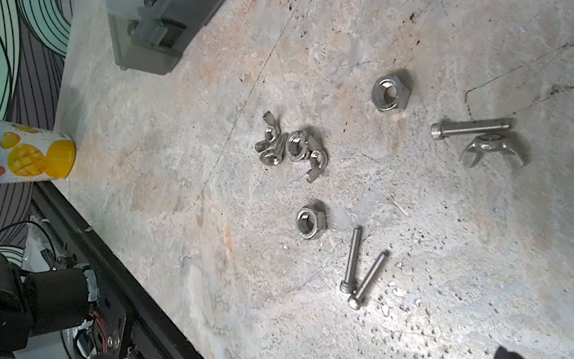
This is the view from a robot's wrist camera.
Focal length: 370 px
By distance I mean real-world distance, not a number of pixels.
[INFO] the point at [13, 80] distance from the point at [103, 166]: 28.7 cm
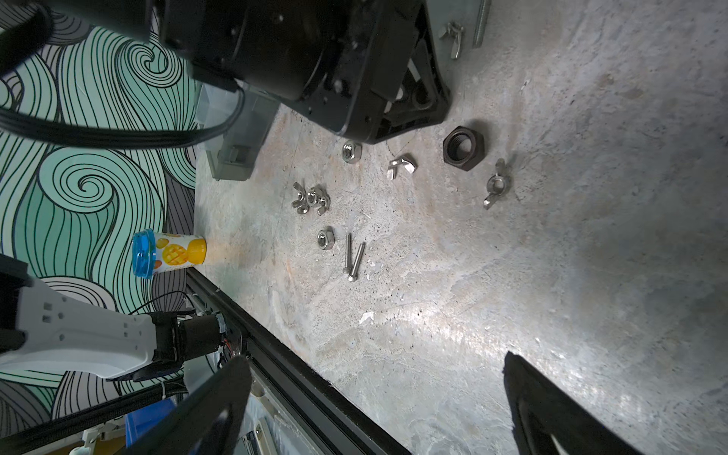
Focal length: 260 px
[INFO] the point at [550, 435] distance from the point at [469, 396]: 10.8 cm
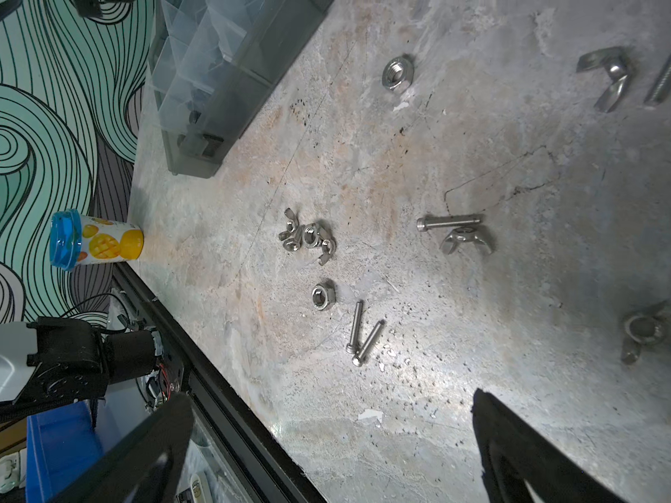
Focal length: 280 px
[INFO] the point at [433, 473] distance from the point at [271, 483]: 16.2 cm
